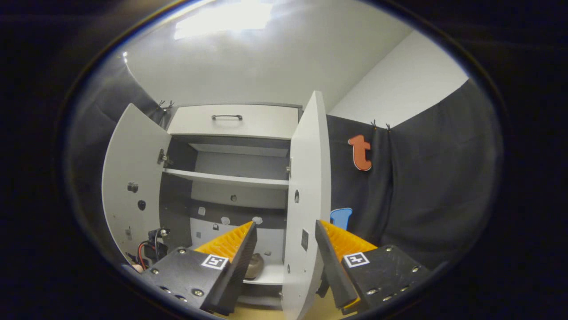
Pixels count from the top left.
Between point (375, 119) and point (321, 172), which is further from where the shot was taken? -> Checking point (321, 172) against point (375, 119), the farther from the camera turns out to be point (375, 119).
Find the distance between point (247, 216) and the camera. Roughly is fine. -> Judging by eye, point (247, 216) is 63 cm from the camera.
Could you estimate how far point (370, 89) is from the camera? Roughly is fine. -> From the viewpoint of this photo, point (370, 89) is 118 cm away.
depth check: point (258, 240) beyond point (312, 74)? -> No.
